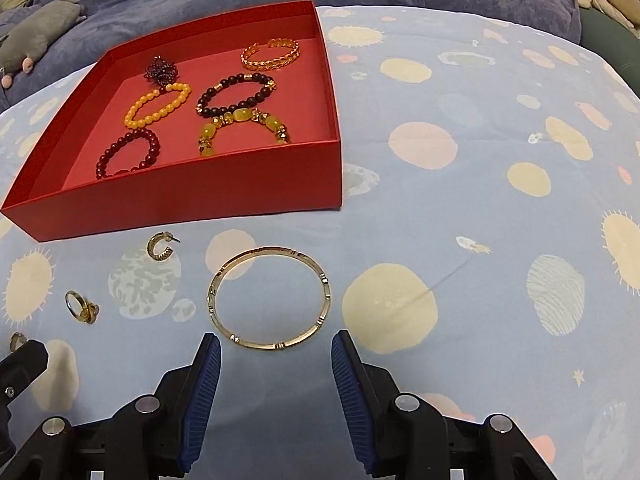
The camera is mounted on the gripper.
To fit around the gold cuff at (246, 256), the fingers should spread 6 centimeters.
The distance from the camera to the shallow red cardboard tray comes out to 17 centimeters.
